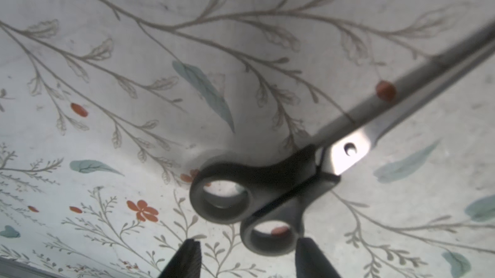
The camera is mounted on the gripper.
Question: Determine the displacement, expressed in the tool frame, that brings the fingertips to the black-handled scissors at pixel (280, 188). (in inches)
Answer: 0.6 in right, then 1.1 in up, then 0.2 in forward

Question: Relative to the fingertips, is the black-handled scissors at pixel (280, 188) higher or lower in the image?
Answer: higher

